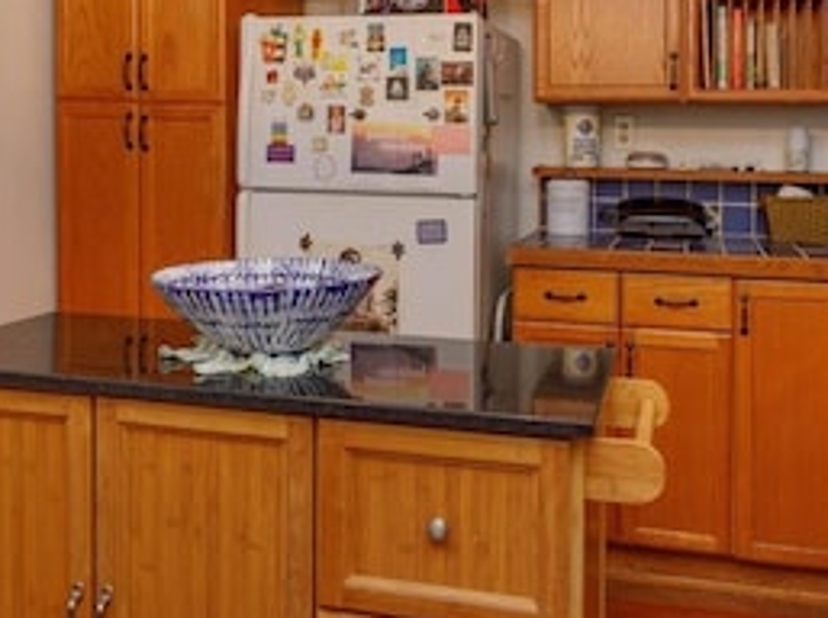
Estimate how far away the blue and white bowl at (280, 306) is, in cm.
158.0
